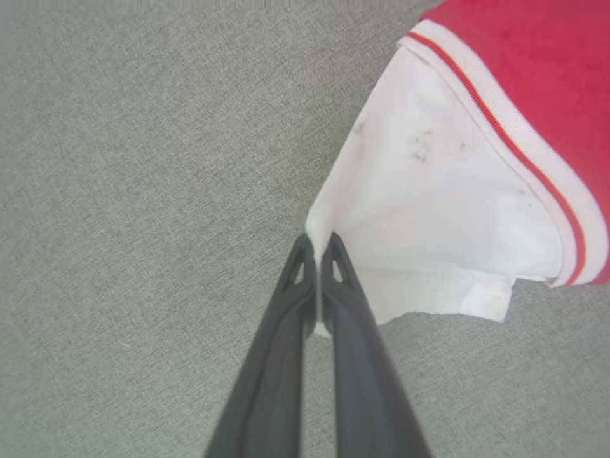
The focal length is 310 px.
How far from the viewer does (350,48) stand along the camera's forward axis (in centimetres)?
16.0

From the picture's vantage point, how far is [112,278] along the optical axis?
0.195 m

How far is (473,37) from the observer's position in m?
0.134

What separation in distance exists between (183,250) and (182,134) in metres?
0.066

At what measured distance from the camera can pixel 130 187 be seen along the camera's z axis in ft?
0.621

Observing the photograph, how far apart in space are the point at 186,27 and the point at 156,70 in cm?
3.1

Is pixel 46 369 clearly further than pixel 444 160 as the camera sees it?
Yes

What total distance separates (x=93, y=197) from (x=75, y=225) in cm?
2.1

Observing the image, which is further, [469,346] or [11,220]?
[11,220]

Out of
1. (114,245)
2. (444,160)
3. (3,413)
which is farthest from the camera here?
(3,413)

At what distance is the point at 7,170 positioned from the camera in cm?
21.0

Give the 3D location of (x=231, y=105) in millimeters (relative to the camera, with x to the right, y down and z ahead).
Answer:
(-40, -69, 174)

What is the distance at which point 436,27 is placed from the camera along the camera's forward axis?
5.38 inches

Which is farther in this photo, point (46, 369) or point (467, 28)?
point (46, 369)

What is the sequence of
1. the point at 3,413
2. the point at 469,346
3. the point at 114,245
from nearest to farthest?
the point at 469,346 < the point at 114,245 < the point at 3,413

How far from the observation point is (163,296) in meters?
0.189

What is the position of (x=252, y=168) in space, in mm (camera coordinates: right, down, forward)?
(-29, -34, 174)

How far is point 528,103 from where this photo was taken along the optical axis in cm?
13.0

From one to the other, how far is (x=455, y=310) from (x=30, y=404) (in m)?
0.285

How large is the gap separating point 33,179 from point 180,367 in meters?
0.151

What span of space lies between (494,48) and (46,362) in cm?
32.0

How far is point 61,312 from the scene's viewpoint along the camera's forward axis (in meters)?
0.206

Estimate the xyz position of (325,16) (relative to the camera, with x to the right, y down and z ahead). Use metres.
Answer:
(0.011, -0.115, 0.162)
